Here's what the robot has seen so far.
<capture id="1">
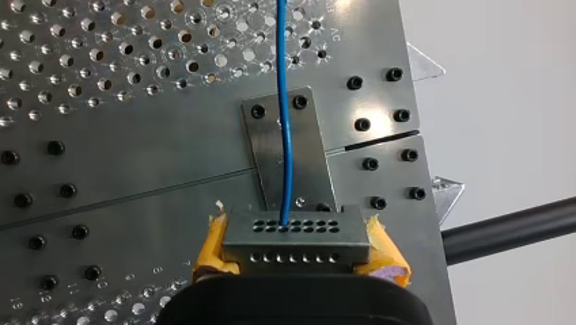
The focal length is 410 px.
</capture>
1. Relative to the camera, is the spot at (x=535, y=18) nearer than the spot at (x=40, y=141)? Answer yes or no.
no
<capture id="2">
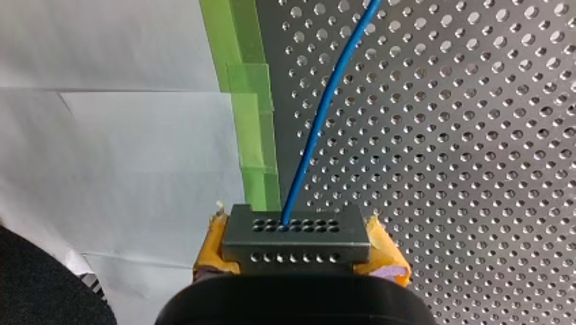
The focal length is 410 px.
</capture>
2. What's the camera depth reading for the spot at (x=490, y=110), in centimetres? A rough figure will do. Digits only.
35
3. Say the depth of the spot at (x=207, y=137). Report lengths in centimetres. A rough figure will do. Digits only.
43
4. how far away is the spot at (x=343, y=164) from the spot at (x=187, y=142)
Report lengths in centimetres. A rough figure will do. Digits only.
17
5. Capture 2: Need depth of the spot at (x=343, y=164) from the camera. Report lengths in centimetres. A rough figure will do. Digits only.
40
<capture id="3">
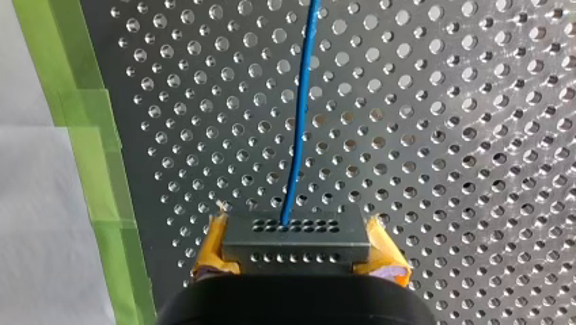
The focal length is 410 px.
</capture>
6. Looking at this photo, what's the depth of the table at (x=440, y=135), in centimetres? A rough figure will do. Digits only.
29
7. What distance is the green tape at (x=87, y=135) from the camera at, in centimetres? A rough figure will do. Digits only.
32
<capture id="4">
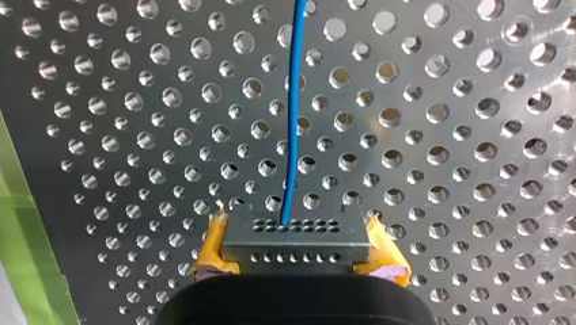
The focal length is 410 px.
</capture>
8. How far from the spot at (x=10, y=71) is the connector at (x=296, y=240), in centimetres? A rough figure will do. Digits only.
18
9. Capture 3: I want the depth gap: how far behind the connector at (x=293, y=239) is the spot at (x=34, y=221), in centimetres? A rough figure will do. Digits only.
25
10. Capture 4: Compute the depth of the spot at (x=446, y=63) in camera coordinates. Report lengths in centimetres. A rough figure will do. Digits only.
17
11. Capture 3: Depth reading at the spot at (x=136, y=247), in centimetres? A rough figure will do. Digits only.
35
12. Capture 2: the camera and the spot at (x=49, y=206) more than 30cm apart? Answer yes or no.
yes
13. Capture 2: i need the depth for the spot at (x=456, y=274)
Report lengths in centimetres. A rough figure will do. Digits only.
44
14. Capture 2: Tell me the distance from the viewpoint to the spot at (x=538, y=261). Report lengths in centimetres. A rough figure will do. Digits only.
41
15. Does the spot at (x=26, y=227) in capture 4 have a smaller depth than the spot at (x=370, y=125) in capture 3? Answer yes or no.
yes
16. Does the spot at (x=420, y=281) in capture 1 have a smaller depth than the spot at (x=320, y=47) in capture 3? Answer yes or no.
no
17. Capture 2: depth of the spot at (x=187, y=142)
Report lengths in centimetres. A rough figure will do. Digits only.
44
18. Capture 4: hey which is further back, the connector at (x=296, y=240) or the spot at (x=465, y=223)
spot at (x=465, y=223)
